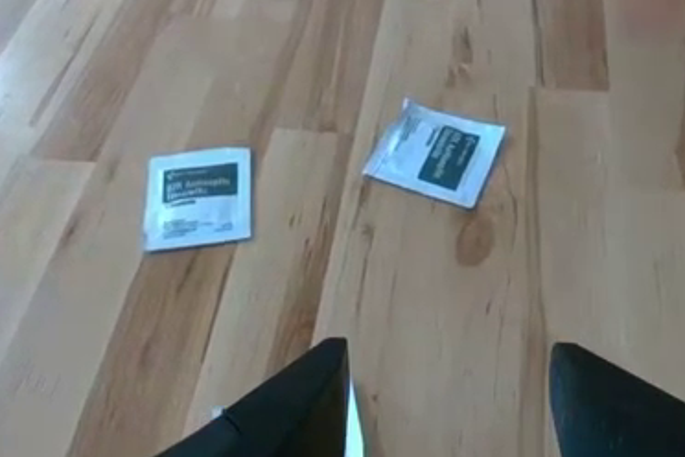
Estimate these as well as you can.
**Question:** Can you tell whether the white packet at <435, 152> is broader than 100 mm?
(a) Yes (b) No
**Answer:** b

